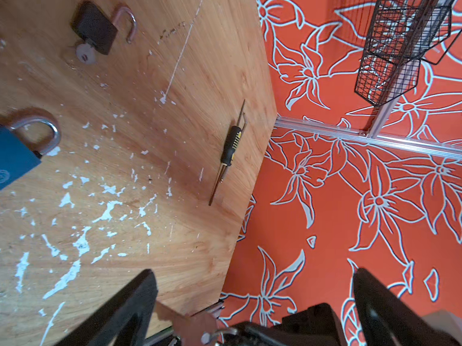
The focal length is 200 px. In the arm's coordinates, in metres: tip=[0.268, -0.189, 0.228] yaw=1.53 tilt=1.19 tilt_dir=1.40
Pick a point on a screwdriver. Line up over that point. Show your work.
Screwdriver: at (235, 134)
Spot straight below the gripper: (4, 175)
Gap right in the picture: about 0.356 m
Gap up in the picture: about -0.125 m (measured parallel to the ground, though from here the point appears above the landing spot)
Picture right, in the arm's axes = (cos(yaw), sin(yaw)) = (cos(1.53), sin(1.53)) = (0.041, 0.999)
Picture up, in the arm's axes = (-sin(yaw), cos(yaw)) = (-0.999, 0.041)
Move = gap right * picture right + gap up * picture up = 0.356 * (0.041, 0.999) + (-0.125) * (-0.999, 0.041) = (0.139, 0.351) m
Goal = tip + move = (0.268, -0.189) + (0.139, 0.351) = (0.407, 0.162) m
Length of the move = sqrt(0.139^2 + 0.351^2) = 0.378 m
Lined up before moving (within 0.02 m)? 0.378 >= 0.02, so no
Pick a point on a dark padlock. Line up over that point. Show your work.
Dark padlock: at (96, 30)
Spot straight below the gripper: (4, 175)
Gap right in the picture: about 0.111 m
Gap up in the picture: about 0.087 m
Picture right, in the arm's axes = (cos(yaw), sin(yaw)) = (cos(1.53), sin(1.53)) = (0.041, 0.999)
Picture up, in the arm's axes = (-sin(yaw), cos(yaw)) = (-0.999, 0.041)
Move = gap right * picture right + gap up * picture up = 0.111 * (0.041, 0.999) + 0.087 * (-0.999, 0.041) = (-0.082, 0.114) m
Goal = tip + move = (0.268, -0.189) + (-0.082, 0.114) = (0.186, -0.075) m
Length of the move = sqrt((-0.082)^2 + 0.114^2) = 0.140 m
Lined up before moving (within 0.02 m)? 0.140 >= 0.02, so no
